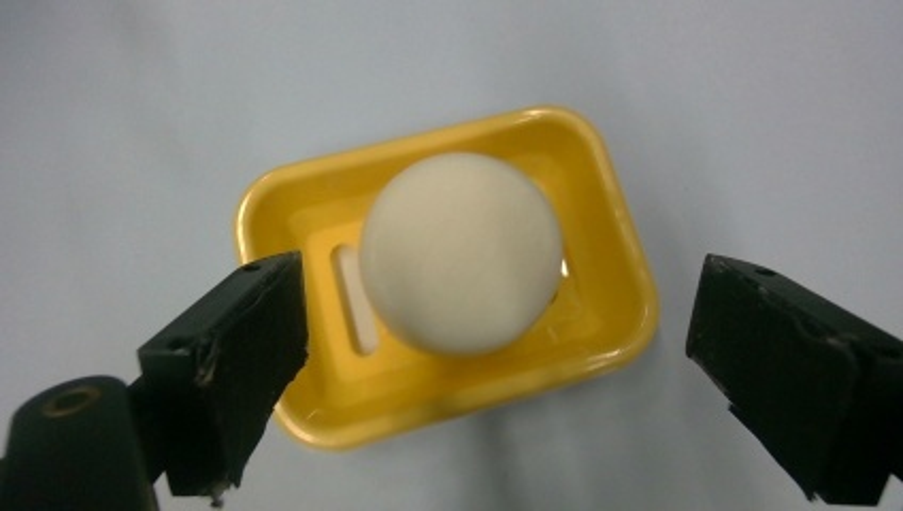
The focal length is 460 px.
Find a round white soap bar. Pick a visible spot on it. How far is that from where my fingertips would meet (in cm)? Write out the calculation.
Where the fingertips would meet: pixel (487, 282), depth ~ 11.2 cm
Round white soap bar: pixel (463, 231), depth ~ 14.0 cm
Forward = object depth - fingertip depth = 14.0 - 11.2 = 2.8 cm
Right of the fingertips ~ -0.5 cm
Down from the fingertips ~ -1.4 cm
Straight-line distance = sqrt(forward**2 + right**2 + down**2) = sqrt(2.8**2 + (-0.5)**2 + (-1.4)**2) = 3.2 cm
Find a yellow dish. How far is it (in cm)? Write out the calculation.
Location: (358, 399)
Opposite edges: (413, 136), (479, 407)
Size in pixels = sqrt((479 - 413)**2 + (407 - 136)**2) = 279 px
Physical size ~ 9.1 cm
Distance = focal length * physical size / size in pixels = 460 * 9.1 / 279 = 15.0 cm
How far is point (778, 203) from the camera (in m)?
0.199
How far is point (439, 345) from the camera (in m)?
0.138
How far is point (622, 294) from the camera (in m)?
0.158
